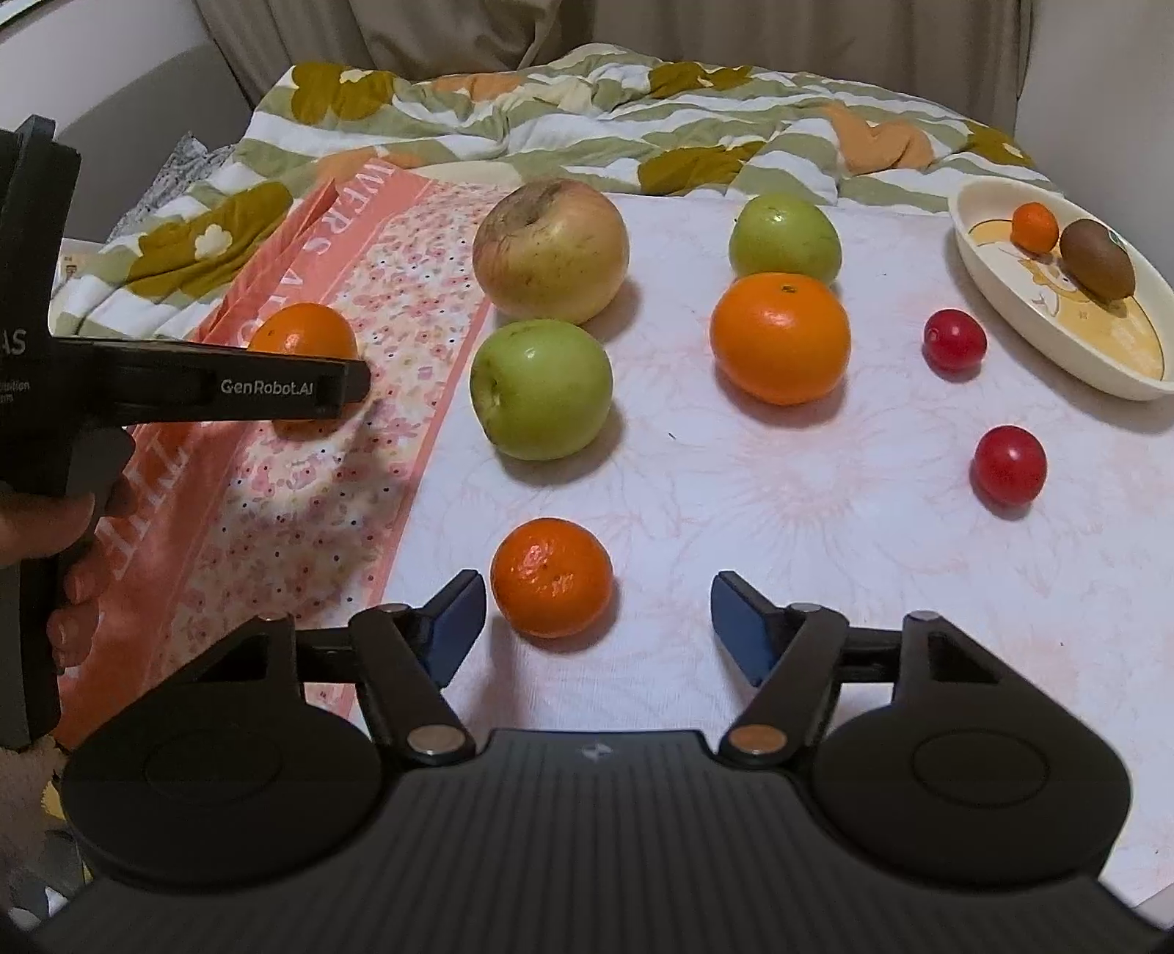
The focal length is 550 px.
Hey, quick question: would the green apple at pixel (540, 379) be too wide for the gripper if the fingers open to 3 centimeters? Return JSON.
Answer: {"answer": true}
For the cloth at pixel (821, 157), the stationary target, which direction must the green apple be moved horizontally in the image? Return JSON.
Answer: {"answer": "right"}
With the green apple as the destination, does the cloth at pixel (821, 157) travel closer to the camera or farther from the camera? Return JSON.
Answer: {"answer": "closer"}
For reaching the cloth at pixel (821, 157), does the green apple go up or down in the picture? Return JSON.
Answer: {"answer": "up"}
